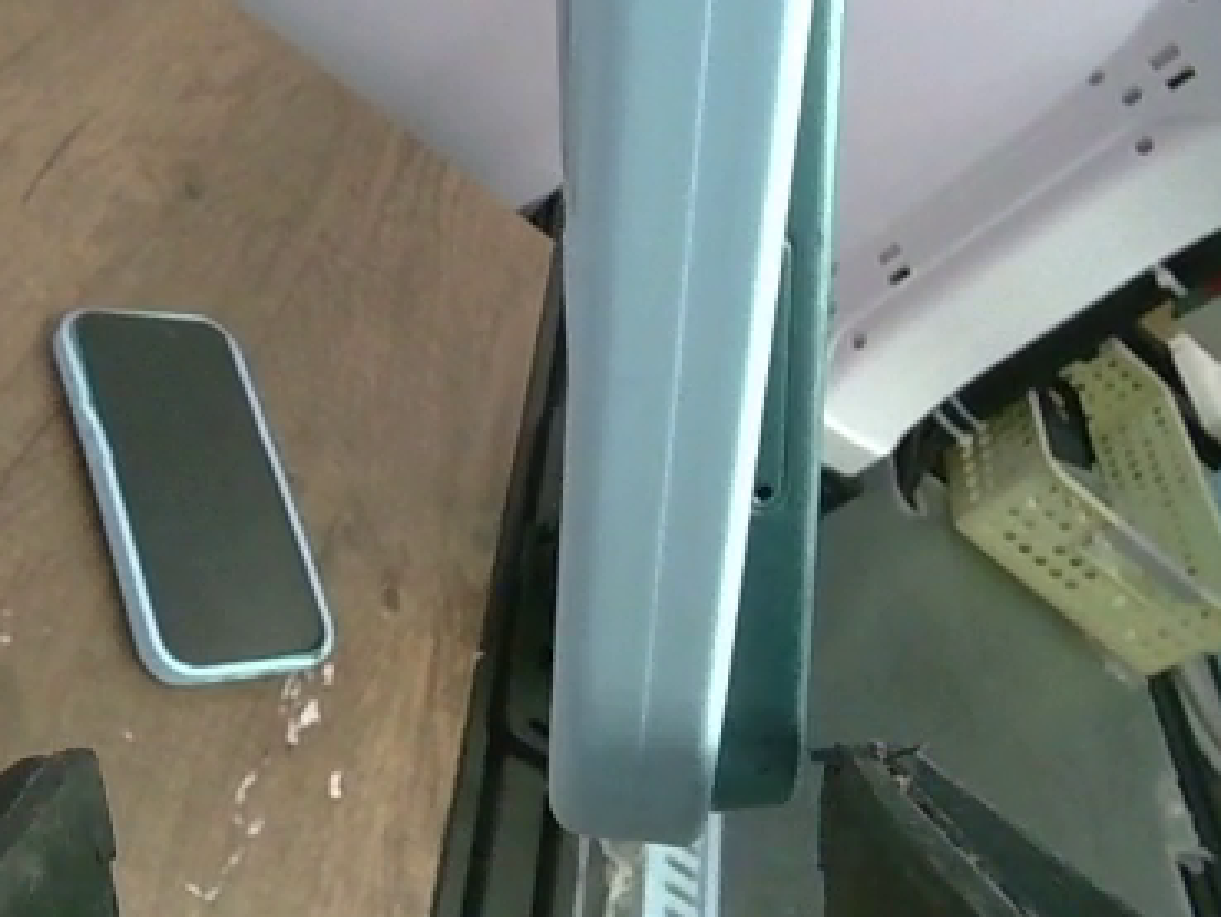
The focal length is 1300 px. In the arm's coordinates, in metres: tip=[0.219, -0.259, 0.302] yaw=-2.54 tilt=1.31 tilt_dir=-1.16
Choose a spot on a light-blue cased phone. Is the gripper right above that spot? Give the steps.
Light-blue cased phone: pixel (203, 534)
Going straight down, the gripper lands at: (465, 828)
Gap right in the image ~ 0.081 m (measured in the arm's xy plane; from this camera angle, the point appears left of the landing spot)
Gap up in the image ~ 0.249 m
Image right, in the arm's axes = (cos(yaw), sin(yaw)) = (cos(-2.54), sin(-2.54)) = (-0.824, -0.566)
Image up, in the arm's axes = (-sin(yaw), cos(yaw)) = (0.566, -0.824)
Move = gap right * image right + gap up * image up = 0.081 * (-0.824, -0.566) + 0.249 * (0.566, -0.824) = (0.074, -0.251) m
New position = tip + move = (0.219, -0.259) + (0.074, -0.251) = (0.293, -0.510) m
Distance to move = sqrt(0.074**2 + (-0.251)**2) = 0.262 m
Lined up (within 0.02 m)? 0.262 >= 0.02, so no
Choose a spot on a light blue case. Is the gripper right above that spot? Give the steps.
Light blue case: pixel (160, 660)
Going straight down, the gripper lands at: (465, 828)
Gap right in the image ~ 0.075 m (measured in the arm's xy plane; from this camera angle, the point appears left of the landing spot)
Gap up in the image ~ 0.196 m
Image right, in the arm's axes = (cos(yaw), sin(yaw)) = (cos(-2.54), sin(-2.54)) = (-0.824, -0.566)
Image up, in the arm's axes = (-sin(yaw), cos(yaw)) = (0.566, -0.824)
Move = gap right * image right + gap up * image up = 0.075 * (-0.824, -0.566) + 0.196 * (0.566, -0.824) = (0.049, -0.204) m
New position = tip + move = (0.219, -0.259) + (0.049, -0.204) = (0.268, -0.463) m
Distance to move = sqrt(0.049**2 + (-0.204)**2) = 0.210 m
Lined up (within 0.02 m)? 0.210 >= 0.02, so no
